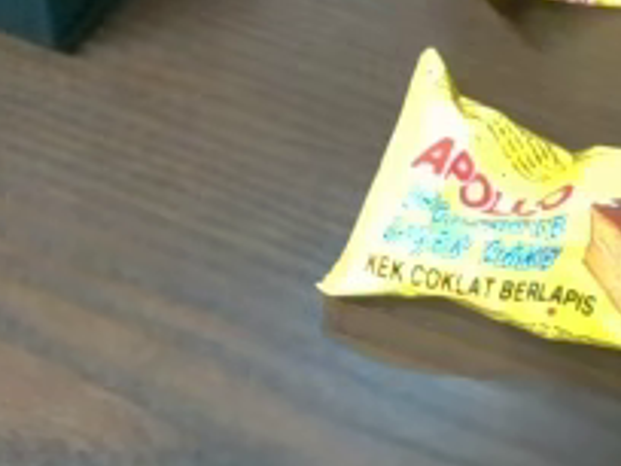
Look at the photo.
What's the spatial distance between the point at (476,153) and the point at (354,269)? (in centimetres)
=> Approx. 3.3 cm.
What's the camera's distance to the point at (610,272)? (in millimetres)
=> Approx. 191 mm.
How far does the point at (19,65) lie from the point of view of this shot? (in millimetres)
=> Approx. 237 mm.
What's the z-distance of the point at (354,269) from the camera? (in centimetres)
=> Approx. 20.0 cm.
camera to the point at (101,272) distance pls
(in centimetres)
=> Approx. 20.8 cm.
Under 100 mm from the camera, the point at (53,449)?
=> No.
